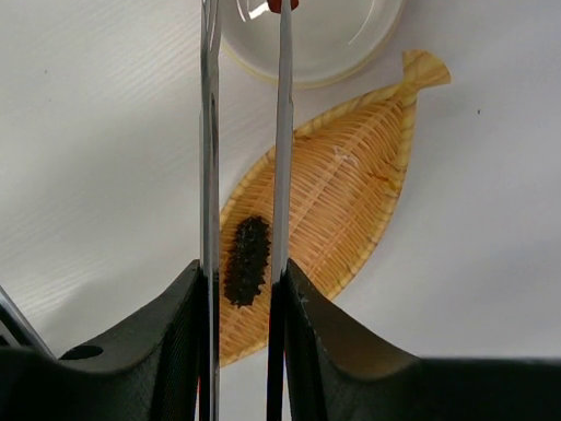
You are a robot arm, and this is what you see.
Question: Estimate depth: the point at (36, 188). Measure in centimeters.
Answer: It's about 33.7 cm away.

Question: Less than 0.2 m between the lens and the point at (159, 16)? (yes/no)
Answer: No.

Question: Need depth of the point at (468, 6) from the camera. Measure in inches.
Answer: About 10.9 in.

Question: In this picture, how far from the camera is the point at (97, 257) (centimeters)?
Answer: Around 35.6 cm.

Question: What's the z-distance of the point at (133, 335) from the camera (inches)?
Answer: Somewhere near 3.3 in.

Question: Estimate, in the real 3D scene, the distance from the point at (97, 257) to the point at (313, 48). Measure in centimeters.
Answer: They're about 24.2 cm apart.

